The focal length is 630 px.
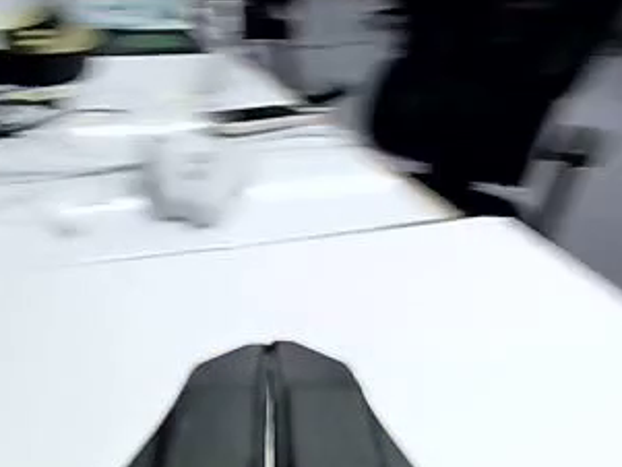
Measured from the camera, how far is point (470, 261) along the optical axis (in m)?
0.55

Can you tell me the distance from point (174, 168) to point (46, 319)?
0.757 feet

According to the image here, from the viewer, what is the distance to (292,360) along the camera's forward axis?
0.279 ft

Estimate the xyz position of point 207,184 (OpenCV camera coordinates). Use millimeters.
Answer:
(-97, -44, 592)

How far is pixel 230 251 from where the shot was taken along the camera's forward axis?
0.54m

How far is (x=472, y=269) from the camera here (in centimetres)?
54.1

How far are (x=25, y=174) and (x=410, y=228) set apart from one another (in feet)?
1.32

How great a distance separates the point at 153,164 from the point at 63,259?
0.15 meters

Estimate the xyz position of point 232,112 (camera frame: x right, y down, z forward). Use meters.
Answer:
(-0.110, -0.164, 0.900)

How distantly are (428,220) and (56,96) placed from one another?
24.33 inches

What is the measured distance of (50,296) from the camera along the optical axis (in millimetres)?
448

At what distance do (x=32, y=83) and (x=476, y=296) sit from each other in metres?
0.81

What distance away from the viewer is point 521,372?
1.355ft

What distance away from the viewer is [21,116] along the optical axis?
841mm

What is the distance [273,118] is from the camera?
2.967 ft

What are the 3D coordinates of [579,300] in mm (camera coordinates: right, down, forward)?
(208, 54, 508)

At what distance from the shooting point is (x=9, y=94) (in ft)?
3.10
